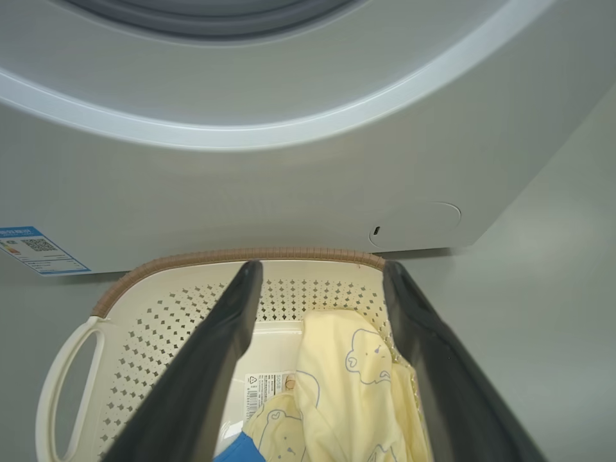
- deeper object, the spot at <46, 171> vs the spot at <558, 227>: spot at <558, 227>
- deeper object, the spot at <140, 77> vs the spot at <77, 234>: spot at <77, 234>
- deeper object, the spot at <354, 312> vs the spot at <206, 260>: spot at <354, 312>
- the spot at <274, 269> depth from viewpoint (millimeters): 316
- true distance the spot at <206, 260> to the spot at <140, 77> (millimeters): 157
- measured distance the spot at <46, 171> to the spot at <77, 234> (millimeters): 101
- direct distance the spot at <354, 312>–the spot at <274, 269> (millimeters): 106
